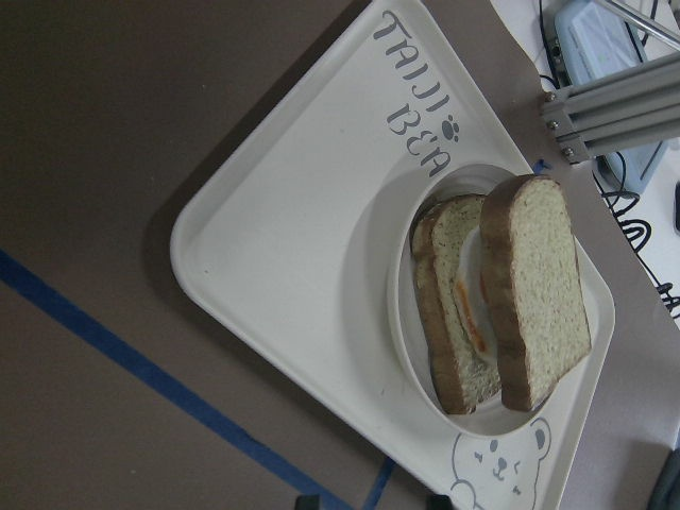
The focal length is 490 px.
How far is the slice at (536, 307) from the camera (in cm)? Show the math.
True span: about 14.4 cm
Endpoints: (515, 178), (550, 392)
Span in pixels = sqrt((550 - 515)^2 + (392 - 178)^2) = 217 px
Depth = focal length * true span / span in pixels = 490 * 14.4 / 217 = 32.5 cm
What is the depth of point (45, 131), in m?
0.215
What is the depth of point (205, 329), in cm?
25.1
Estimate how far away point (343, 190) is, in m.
0.307
